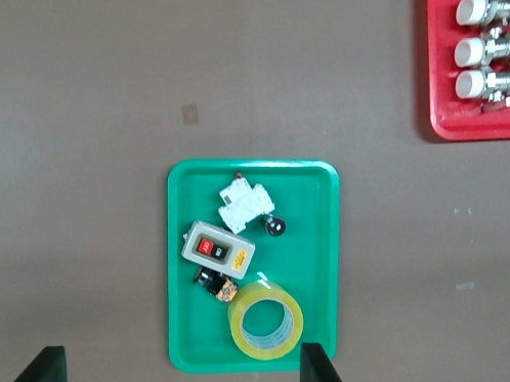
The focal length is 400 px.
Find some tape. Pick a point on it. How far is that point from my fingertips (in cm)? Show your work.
Where the fingertips would meet: pixel (185, 352), depth ≈ 16.4 cm
Tape: pixel (271, 346), depth ≈ 61.4 cm
Forward = object depth - fingertip depth = 61.4 - 16.4 = 45.0 cm
Right of the fingertips ≈ 10.6 cm
Down from the fingertips ≈ 16.2 cm
Straight-line distance = sqrt(forward^2 + right^2 + down^2) = sqrt(45.0^2 + 10.6^2 + 16.2^2) = 49.0 cm
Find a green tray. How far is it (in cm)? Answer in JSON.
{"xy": [299, 259], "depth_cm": 64.2}
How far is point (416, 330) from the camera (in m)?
0.663
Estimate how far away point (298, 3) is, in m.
0.615
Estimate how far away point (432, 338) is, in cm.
66.5
